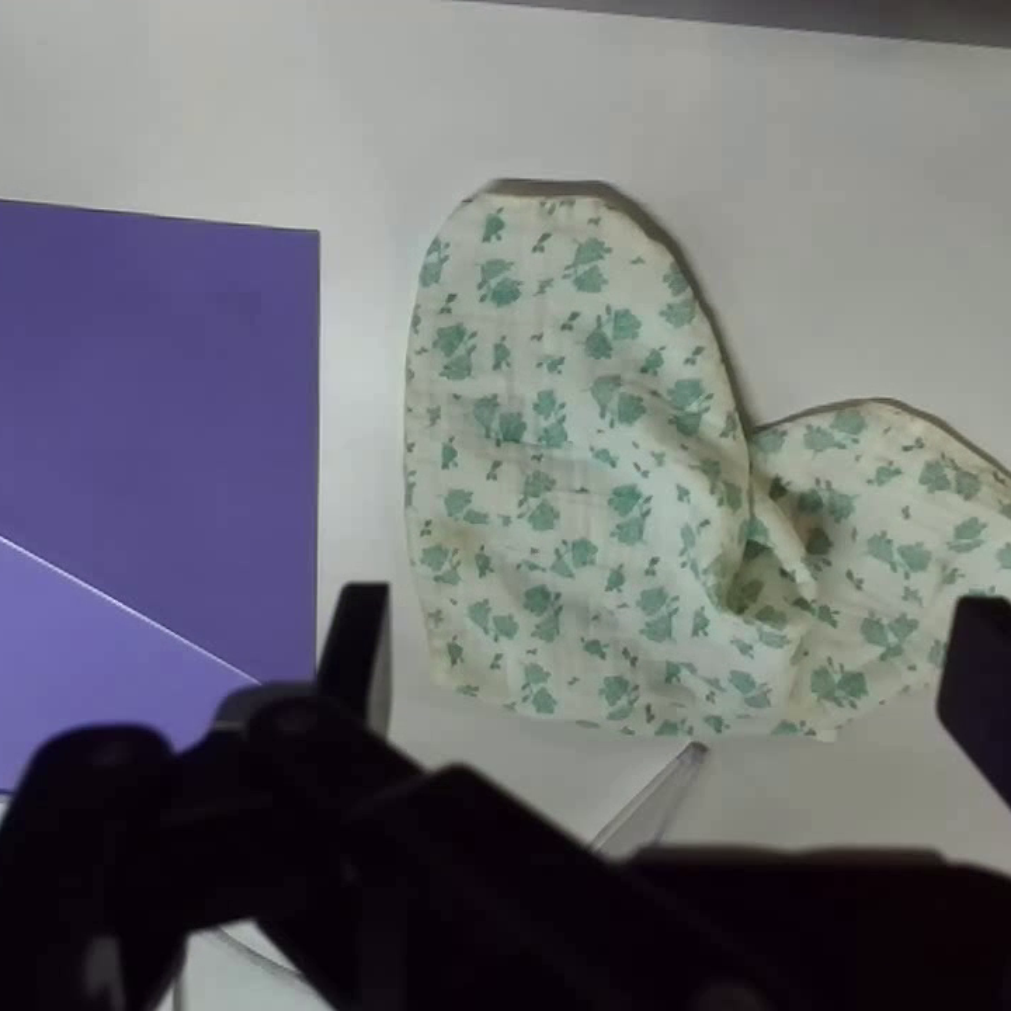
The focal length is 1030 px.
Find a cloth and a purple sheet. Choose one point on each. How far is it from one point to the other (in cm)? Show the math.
Cloth: at (580, 464), depth ≈ 45.7 cm
Purple sheet: at (40, 367), depth ≈ 46.3 cm
Offset across the image ≈ 24.6 cm
Depth offset = 46.3 − 45.7 = 0.6 cm
Straight-line distance = √(offset across the image² + depth offset²) = √(24.6² + 0.6²) = 24.6 cm
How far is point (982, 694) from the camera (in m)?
0.15
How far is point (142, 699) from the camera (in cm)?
52.4
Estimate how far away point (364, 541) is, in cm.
48.7
